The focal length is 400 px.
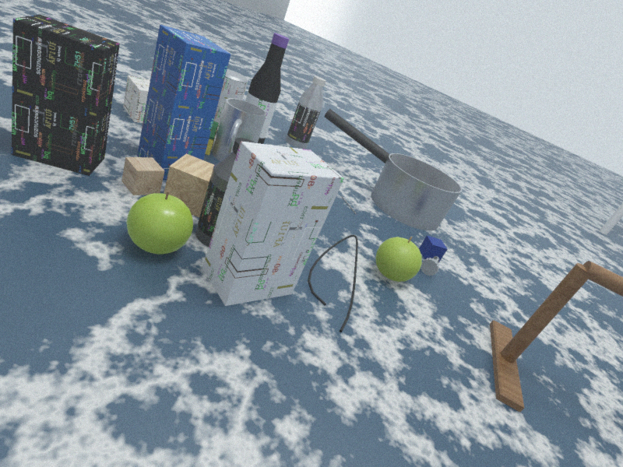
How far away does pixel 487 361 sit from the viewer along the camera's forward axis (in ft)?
1.74

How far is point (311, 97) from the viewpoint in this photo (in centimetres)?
93.2

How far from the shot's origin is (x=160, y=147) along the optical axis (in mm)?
591

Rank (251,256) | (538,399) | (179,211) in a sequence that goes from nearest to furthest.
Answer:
(251,256)
(179,211)
(538,399)

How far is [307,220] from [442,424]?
25.0cm

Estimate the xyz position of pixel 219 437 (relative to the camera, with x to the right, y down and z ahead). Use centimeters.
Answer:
(-7.1, 15.9, 31.3)

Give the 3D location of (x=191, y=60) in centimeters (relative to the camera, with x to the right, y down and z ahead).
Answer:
(-15.9, -22.9, 53.2)

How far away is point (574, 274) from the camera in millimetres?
463

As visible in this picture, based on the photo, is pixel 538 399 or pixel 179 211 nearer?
pixel 179 211

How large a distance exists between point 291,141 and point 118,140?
422 millimetres

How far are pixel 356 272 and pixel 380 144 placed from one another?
84.9 centimetres

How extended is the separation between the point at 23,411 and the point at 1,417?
1.2 cm

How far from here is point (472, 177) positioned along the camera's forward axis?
4.740 feet

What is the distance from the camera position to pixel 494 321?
60.1cm

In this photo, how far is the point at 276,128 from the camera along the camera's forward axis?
3.474 feet

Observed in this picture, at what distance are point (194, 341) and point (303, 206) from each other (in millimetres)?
168

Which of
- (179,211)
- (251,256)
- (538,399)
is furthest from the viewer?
(538,399)

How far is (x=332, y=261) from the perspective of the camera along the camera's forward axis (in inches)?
23.53

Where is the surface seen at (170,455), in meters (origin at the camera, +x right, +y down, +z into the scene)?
(-0.102, 0.160, 0.289)

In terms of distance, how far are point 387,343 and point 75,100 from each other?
1.589 ft

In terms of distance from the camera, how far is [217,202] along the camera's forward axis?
1.589ft

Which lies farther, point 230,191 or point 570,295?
point 570,295
